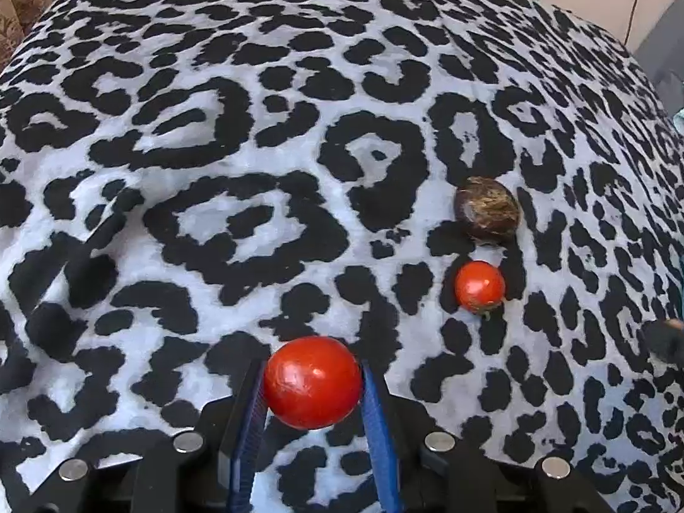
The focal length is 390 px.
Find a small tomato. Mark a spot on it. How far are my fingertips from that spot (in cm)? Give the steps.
Where the fingertips would meet: pixel (312, 371), depth: about 13.1 cm
Small tomato: pixel (480, 284), depth: about 18.7 cm
Ahead = object depth - fingertip depth = 18.7 - 13.1 = 5.6 cm
Right of the fingertips: about 8.6 cm
Down from the fingertips: about -2.7 cm
Total distance = sqrt(ahead^2 + right^2 + down^2) = sqrt(5.6^2 + 8.6^2 + (-2.7)^2) = 10.6 cm
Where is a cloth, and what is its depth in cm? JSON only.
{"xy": [255, 106], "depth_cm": 21.8}
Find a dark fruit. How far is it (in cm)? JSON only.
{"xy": [486, 208], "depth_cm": 20.1}
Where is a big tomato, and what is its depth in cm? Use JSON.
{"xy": [313, 391], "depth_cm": 10.4}
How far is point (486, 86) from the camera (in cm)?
25.7
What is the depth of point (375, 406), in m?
0.095
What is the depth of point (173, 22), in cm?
23.7
